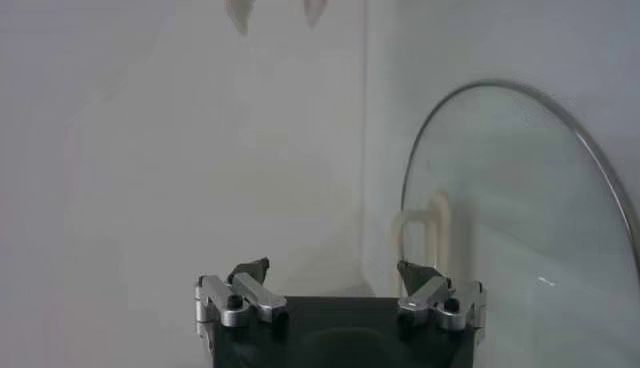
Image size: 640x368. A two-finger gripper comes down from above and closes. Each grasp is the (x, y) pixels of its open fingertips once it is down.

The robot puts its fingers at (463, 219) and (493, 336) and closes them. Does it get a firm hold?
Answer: No

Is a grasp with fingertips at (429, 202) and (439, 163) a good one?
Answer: No

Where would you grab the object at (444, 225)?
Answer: [[441, 192], [470, 279]]

